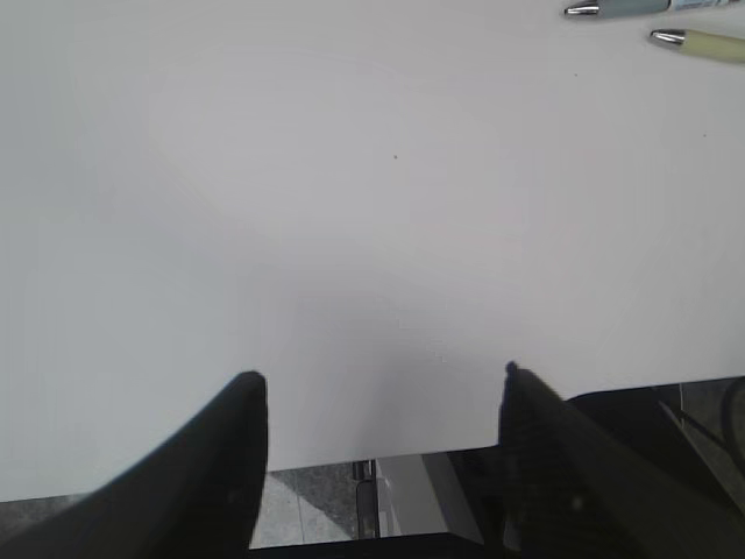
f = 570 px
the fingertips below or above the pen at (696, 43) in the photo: Below
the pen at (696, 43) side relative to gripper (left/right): Right
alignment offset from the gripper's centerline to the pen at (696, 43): Right 17.2 centimetres; up 7.0 centimetres
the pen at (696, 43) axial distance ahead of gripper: 23.5 centimetres
